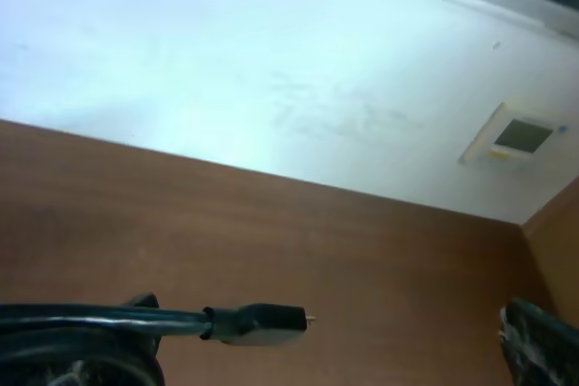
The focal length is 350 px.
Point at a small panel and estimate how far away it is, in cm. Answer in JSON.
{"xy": [520, 134], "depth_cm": 56.9}
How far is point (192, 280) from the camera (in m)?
0.483
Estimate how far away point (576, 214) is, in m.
0.658
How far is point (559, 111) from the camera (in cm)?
55.1
